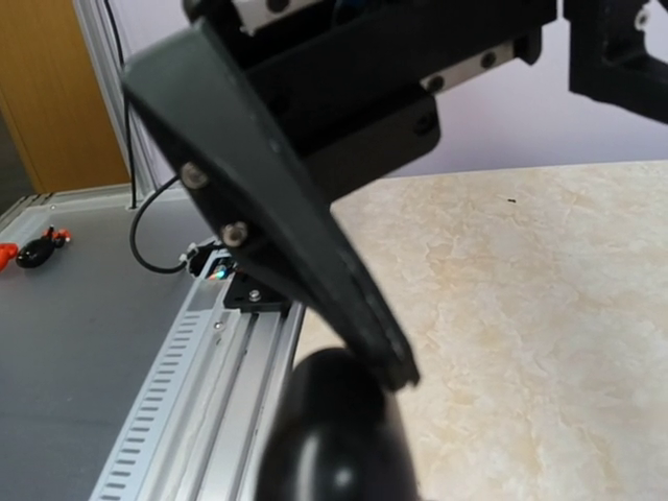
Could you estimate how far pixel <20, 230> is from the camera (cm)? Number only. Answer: 77.8
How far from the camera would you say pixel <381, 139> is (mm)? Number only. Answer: 145
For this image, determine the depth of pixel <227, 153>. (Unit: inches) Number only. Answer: 3.5
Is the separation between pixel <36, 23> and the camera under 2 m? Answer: yes
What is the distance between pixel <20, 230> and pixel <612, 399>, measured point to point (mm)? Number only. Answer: 829
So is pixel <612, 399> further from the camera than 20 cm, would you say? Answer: yes
